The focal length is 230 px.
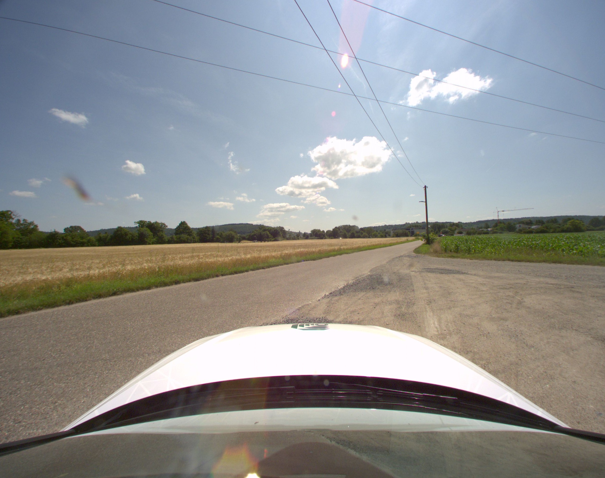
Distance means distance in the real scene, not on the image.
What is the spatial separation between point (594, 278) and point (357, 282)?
715cm

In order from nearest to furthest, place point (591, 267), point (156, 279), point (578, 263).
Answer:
point (156, 279), point (591, 267), point (578, 263)

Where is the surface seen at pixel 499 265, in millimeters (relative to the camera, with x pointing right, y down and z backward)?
(8630, 1235, -10117)

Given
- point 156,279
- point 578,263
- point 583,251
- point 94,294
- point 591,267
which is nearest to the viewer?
point 94,294

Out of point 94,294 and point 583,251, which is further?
point 583,251

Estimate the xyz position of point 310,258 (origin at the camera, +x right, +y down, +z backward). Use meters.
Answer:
(0.23, 1.36, -14.65)

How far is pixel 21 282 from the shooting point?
597cm

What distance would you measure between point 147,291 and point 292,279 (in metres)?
4.32

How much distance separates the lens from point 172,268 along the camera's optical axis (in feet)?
29.1

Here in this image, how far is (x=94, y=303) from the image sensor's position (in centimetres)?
540

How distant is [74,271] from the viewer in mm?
7565

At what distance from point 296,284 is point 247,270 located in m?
3.74

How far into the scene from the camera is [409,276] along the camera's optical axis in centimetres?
789

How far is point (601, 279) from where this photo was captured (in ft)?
22.4

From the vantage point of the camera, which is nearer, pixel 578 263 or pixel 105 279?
pixel 105 279

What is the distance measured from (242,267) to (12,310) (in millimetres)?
6451

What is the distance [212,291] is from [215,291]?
10cm

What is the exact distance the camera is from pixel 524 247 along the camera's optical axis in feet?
46.8

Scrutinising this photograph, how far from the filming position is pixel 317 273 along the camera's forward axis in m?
9.20

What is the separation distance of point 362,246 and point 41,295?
26.3 metres

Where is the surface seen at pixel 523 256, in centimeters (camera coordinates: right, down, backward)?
(1094, 93, -1141)

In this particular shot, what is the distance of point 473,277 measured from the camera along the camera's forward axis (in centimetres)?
777

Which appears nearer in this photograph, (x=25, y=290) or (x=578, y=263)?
(x=25, y=290)
